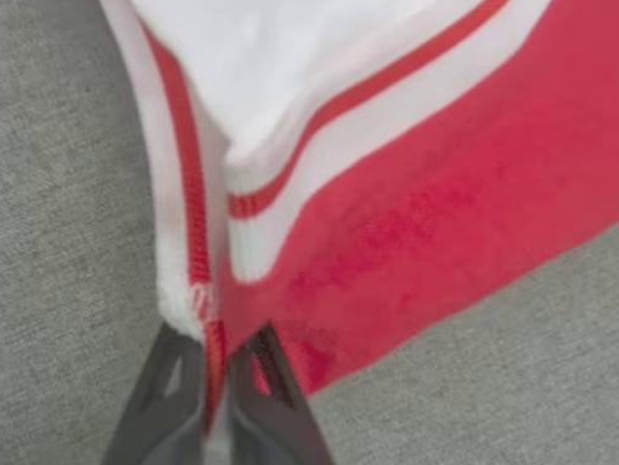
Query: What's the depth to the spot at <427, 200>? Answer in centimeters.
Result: 16.3 cm
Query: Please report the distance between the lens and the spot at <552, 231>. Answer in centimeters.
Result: 17.2 cm
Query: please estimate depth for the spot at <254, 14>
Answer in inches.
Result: 5.3 in
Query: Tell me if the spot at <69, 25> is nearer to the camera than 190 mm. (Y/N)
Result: Y
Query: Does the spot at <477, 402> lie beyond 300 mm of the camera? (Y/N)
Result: N
